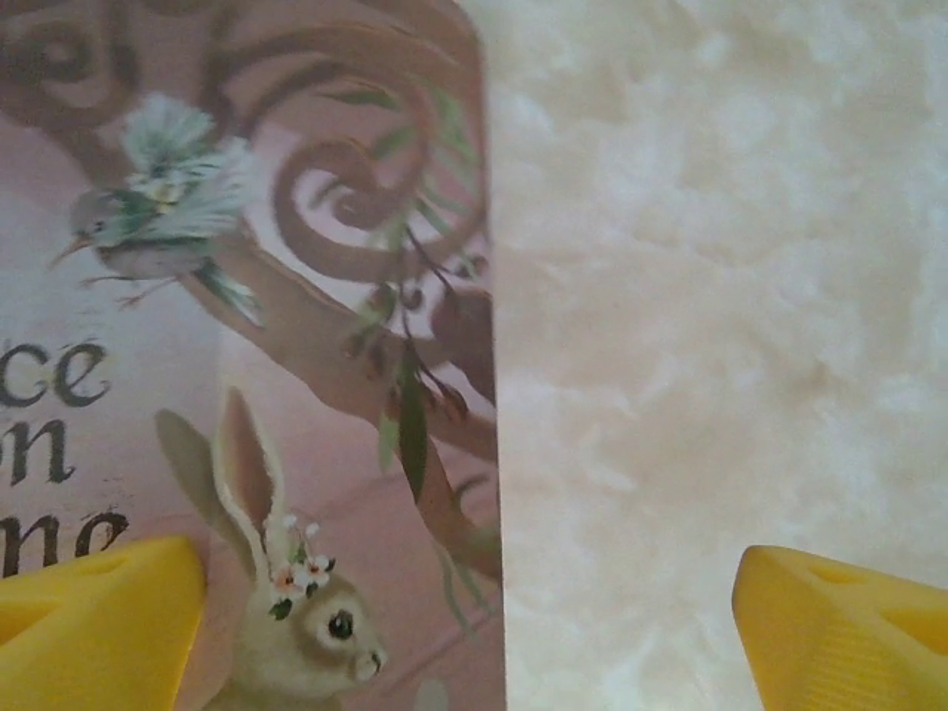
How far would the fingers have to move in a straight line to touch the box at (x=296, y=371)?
around 1.8 inches
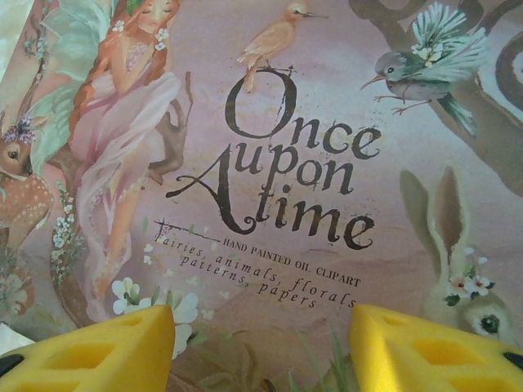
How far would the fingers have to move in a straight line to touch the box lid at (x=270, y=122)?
around 2.6 inches
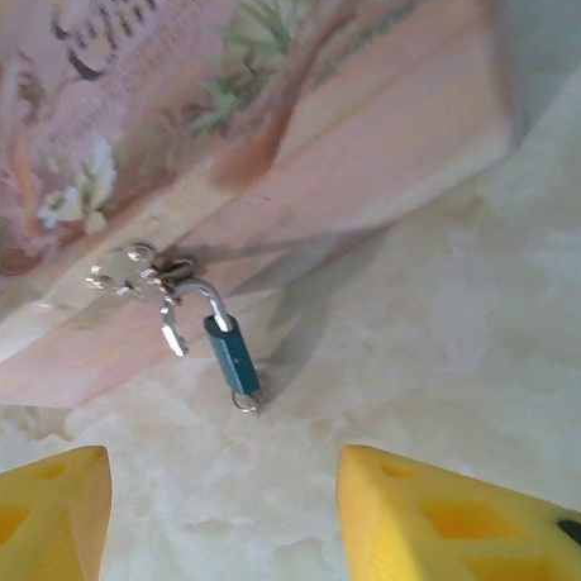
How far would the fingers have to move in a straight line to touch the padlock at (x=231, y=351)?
around 3.1 inches
